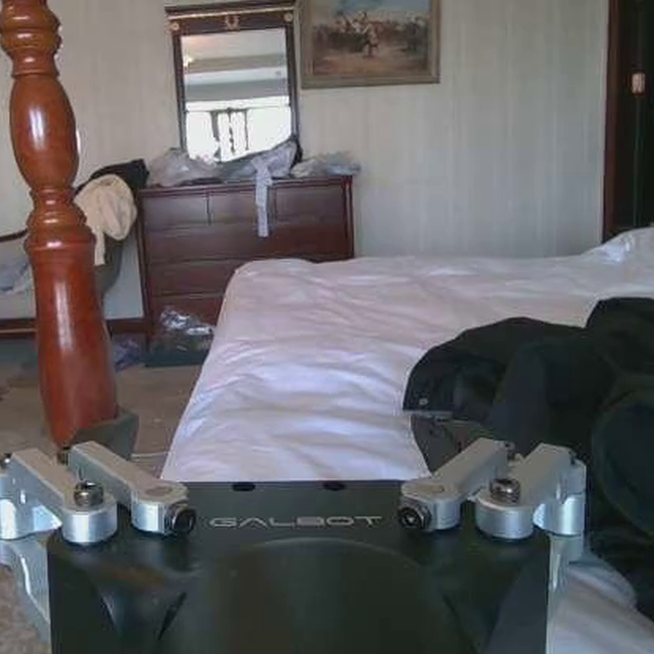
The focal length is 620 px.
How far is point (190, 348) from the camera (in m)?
3.210
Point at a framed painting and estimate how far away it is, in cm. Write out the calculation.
Location: (368, 27)
Endpoints: (300, 33), (438, 27)
Size in the image = sqrt((438 - 300)^2 + (33 - 27)^2) = 138 px
Actual size ≈ 80.3 cm
Distance from the camera = focal length * actual size / size in the image = 620 * 80.3 / 138 = 360.8 cm
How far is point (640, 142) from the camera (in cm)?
353.8
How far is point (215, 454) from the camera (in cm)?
60.9
